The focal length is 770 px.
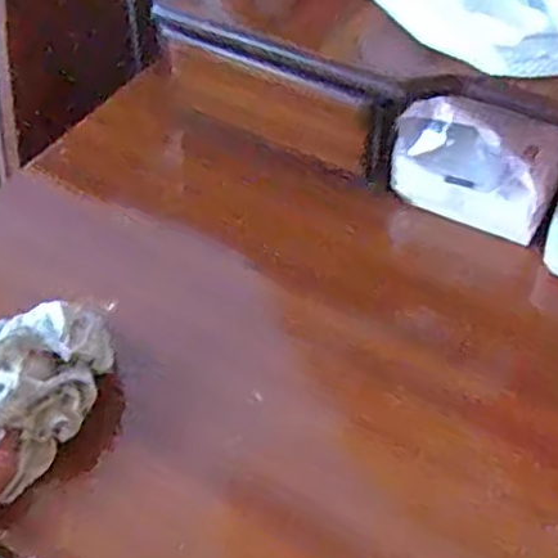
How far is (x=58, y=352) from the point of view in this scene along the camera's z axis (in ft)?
1.32

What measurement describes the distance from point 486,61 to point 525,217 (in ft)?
0.34

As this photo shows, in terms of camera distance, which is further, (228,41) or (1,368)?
(228,41)

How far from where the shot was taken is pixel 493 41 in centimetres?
44.4

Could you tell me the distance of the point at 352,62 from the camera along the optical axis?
0.51m

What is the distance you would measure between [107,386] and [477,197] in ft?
0.85

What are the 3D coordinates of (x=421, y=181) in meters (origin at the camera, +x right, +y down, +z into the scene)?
(0.094, -0.064, 0.511)

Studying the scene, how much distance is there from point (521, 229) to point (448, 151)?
0.07m

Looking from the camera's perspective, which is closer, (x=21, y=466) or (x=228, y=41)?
(x=21, y=466)

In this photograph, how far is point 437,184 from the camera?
506mm

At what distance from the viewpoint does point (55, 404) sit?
41.1 centimetres

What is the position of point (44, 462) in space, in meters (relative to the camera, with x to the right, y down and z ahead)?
(-0.124, 0.097, 0.412)

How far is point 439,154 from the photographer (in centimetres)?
49.6

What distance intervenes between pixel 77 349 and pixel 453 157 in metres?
0.26

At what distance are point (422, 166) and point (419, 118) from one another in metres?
0.03

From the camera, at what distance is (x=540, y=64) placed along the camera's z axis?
44.6 centimetres

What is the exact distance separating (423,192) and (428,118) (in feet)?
0.17

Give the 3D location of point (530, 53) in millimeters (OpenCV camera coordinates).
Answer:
(144, -130, 443)

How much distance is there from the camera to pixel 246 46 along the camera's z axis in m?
0.52

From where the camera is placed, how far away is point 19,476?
405 millimetres
